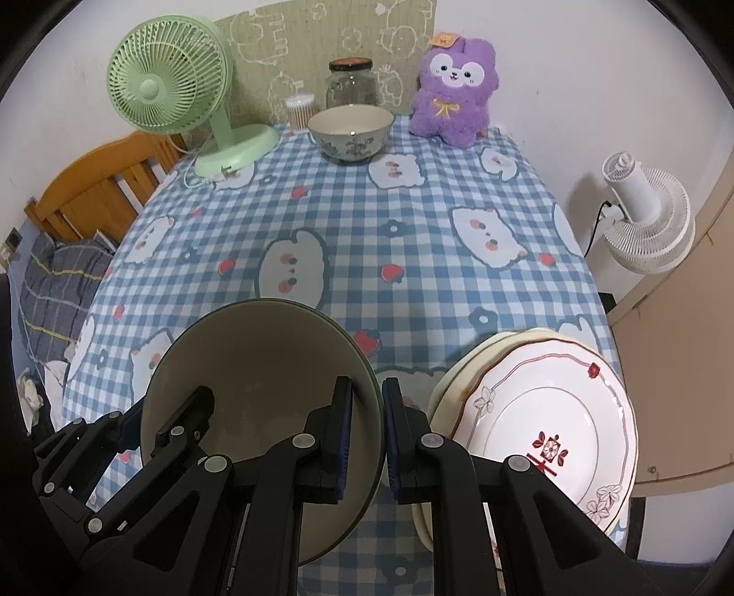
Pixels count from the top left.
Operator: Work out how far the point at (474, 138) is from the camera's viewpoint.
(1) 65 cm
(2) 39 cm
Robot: 2
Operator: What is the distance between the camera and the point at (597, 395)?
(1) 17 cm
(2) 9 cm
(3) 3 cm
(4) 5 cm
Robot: 1
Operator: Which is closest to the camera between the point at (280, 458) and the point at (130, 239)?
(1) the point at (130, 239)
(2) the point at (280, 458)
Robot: 2
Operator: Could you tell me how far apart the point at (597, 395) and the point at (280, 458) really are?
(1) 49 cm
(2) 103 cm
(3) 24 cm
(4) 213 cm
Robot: 3
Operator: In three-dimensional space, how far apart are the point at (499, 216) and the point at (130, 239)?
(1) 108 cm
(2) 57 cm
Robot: 2
